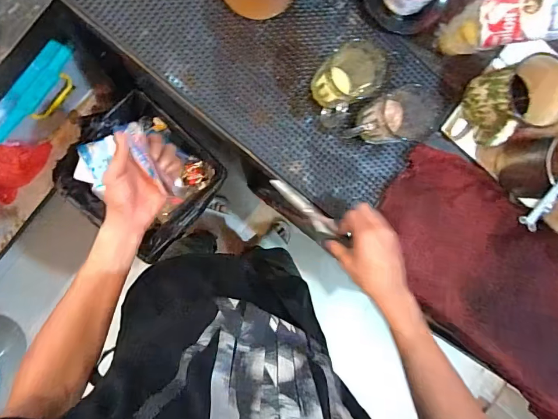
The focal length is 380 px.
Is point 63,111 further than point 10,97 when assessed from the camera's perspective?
Yes

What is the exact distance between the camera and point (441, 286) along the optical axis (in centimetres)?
70.6

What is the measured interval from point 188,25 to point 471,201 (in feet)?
1.789

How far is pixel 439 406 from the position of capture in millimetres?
467

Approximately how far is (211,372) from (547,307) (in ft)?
2.233

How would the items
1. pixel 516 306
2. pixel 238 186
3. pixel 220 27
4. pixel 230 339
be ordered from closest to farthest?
pixel 230 339 → pixel 220 27 → pixel 516 306 → pixel 238 186

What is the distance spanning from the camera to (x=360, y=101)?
1.866 ft

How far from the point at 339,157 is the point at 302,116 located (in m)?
0.091

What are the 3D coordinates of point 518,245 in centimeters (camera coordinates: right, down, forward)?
(40.9, 6.0, 70.8)

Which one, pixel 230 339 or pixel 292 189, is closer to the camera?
pixel 230 339

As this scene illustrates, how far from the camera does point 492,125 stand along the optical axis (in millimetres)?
616

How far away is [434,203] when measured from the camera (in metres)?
0.663

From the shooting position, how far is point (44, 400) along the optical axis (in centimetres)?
40.6

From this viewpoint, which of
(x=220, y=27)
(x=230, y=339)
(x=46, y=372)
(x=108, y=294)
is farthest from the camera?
(x=220, y=27)

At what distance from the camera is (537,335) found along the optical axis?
29.67 inches

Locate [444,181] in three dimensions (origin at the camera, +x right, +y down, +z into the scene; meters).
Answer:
(0.270, -0.049, 0.661)

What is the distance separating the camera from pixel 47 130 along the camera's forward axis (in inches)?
42.66

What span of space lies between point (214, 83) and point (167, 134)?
1.602ft

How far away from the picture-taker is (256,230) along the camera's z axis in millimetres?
1484

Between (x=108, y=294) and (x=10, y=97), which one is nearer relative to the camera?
(x=108, y=294)

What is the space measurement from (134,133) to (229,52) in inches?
9.22

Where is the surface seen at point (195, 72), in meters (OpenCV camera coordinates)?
(-0.134, -0.218, 0.574)

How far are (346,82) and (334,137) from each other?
87 mm
